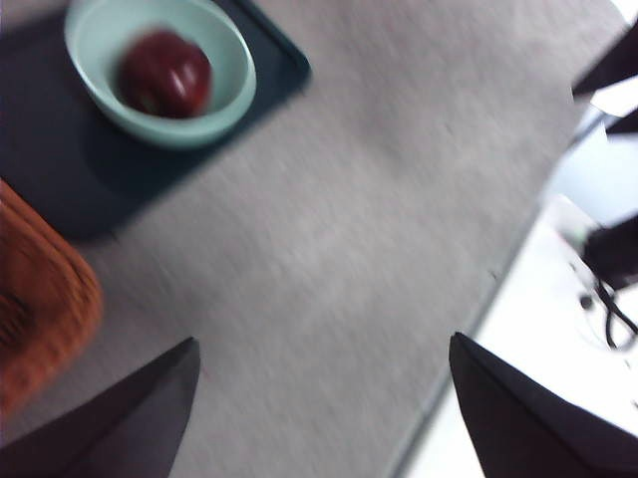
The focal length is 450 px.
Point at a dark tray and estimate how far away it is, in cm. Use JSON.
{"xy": [85, 174], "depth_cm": 32.4}
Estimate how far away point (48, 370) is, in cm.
22.7
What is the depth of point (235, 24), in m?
0.428
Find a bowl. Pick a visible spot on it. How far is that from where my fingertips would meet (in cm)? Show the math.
Where the fingertips would meet: at (330, 348), depth ≈ 12.3 cm
Bowl: at (101, 27), depth ≈ 33.0 cm
Forward = object depth − fingertip depth = 33.0 − 12.3 = 20.7 cm
Right of the fingertips ≈ -16.5 cm
Down from the fingertips ≈ -18.4 cm
Total distance = √(forward² + right² + down²) = √(20.7² + (-16.5)² + (-18.4)²) = 32.2 cm
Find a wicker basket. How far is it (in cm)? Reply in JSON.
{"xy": [50, 289], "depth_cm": 25.0}
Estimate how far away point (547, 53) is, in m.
0.618
